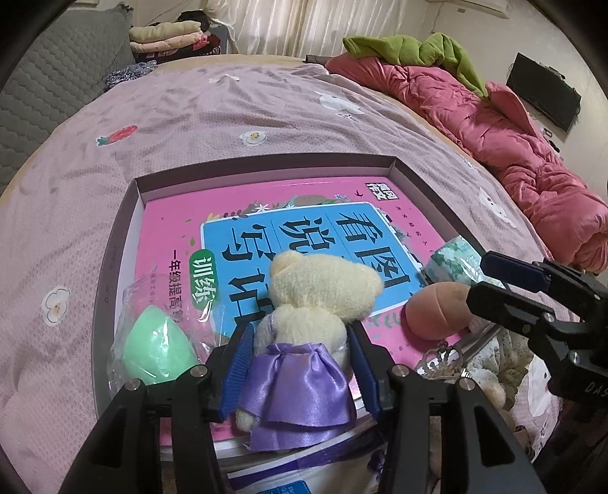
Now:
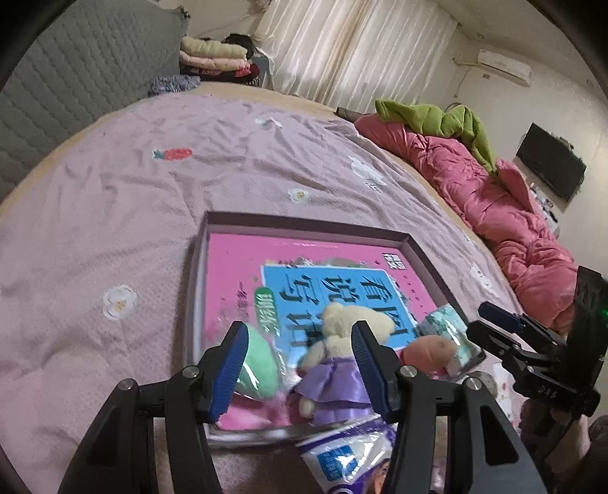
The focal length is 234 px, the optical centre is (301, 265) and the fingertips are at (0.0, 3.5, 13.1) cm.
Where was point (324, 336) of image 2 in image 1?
[274, 306]
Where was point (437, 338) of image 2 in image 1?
[451, 285]
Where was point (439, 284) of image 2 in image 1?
[444, 213]
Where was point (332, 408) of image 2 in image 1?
[275, 429]
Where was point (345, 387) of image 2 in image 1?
[293, 401]
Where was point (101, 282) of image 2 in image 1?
[42, 289]
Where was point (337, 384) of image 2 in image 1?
[282, 394]
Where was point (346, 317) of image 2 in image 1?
[304, 273]
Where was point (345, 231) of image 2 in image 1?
[312, 163]
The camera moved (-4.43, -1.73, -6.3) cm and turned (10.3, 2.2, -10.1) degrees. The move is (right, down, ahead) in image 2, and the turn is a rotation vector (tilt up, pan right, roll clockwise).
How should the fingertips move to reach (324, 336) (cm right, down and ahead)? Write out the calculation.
Same point in image 1: (274, 306)
Lens distortion: small
Without the rotation = (274, 306) rotated by (-10.3, -2.2, 10.1) degrees = (252, 345)
Parallax in x = 252 − 324 = -72 px
Pixels from centre = 252 − 301 = -49 px
Depth = (focal length × move right − pixels from centre × move ahead) / parallax = (234 × (-4.43) − (-49) × (-6.3)) / (-72) = (-1036.62 − 308.7) / (-72) = -1345.32 / (-72) = 18.7 cm
Right of the camera ≈ 1.9 cm
Down from the camera ≈ 5.9 cm
From the fingertips = (right, down, depth) − fingertips = (1.9, 5.9, 18.7) − (0.0, 3.5, 13.1) = (1.9, 2.4, 5.6) cm
Would closing now pinch that exact spot? no
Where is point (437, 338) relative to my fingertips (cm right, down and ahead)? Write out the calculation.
Same point in image 1: (451, 285)
Lens distortion: too large to triangulate
Depth by eye ≈ 19.1 cm
Right of the camera ≈ 13.2 cm
Down from the camera ≈ 7.0 cm
From the fingertips = (right, down, depth) − fingertips = (13.2, 7.0, 19.1) − (0.0, 3.5, 13.1) = (13.2, 3.5, 6.0) cm
Would closing now pinch that exact spot? no
